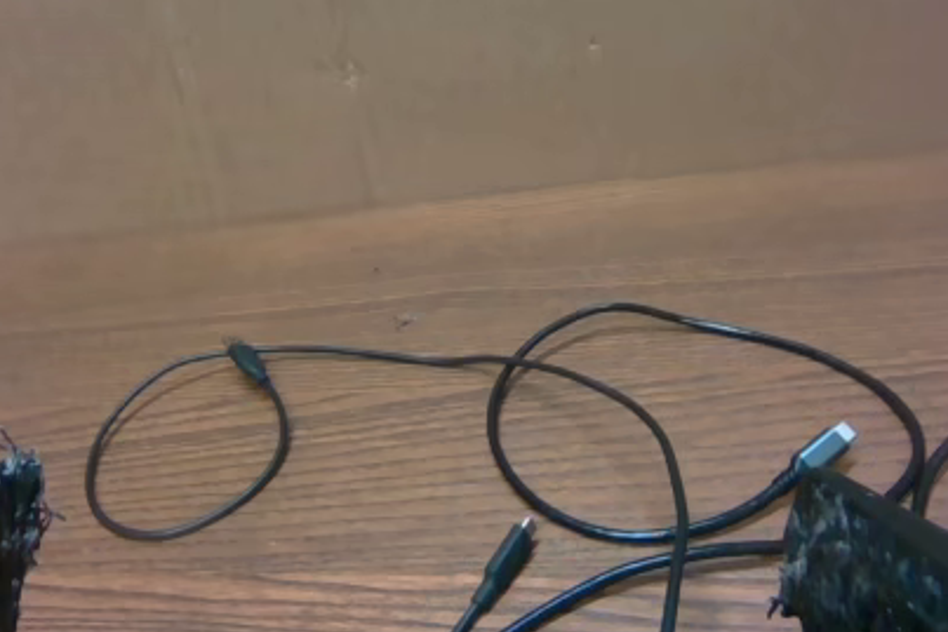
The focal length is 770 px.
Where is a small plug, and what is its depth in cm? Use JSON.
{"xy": [826, 449], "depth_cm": 30.7}
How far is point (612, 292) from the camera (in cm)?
46.9
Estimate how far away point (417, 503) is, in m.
0.344
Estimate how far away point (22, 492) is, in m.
0.091
